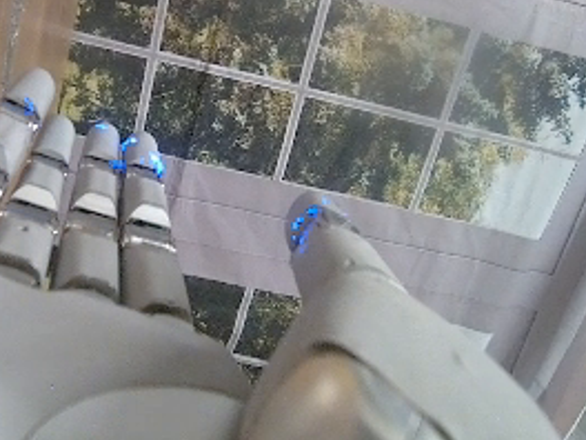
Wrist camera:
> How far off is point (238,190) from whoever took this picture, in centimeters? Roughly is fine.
68 cm
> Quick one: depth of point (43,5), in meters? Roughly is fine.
0.37 m
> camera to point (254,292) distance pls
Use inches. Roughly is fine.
29 in
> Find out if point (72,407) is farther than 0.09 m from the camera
Nope
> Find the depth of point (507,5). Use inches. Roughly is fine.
27 in
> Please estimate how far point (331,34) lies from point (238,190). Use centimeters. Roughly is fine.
22 cm
